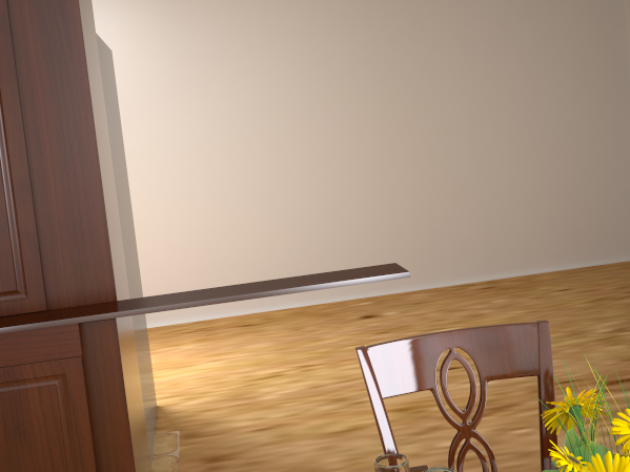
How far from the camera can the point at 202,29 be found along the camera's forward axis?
628 cm

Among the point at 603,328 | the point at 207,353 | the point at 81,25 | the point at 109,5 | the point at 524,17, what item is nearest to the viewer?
the point at 81,25

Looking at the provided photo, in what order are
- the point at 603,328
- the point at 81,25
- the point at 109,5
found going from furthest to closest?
the point at 109,5, the point at 603,328, the point at 81,25

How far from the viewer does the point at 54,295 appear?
305 cm

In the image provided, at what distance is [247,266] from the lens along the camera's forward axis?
6.52 m

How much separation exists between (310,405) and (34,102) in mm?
2077

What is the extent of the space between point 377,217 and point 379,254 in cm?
27

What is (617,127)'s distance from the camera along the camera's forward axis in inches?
268

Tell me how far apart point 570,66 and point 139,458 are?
4.67 meters

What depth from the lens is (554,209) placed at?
6.80 meters

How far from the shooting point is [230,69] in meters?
6.34

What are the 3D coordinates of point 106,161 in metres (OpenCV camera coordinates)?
(-0.75, -0.27, 3.31)

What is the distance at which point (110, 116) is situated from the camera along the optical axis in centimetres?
382

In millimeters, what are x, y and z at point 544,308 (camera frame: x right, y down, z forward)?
(1377, 430, 5752)

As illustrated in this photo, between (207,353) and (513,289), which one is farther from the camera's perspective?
(513,289)

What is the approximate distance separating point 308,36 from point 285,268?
163 centimetres

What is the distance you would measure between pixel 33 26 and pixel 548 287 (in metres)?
4.30

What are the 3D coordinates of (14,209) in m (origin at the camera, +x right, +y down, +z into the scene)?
(-0.98, -0.08, 2.98)

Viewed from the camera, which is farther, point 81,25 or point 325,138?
point 325,138

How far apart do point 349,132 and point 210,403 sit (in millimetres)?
2576

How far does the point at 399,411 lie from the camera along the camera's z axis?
165 inches

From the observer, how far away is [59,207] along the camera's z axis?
119 inches
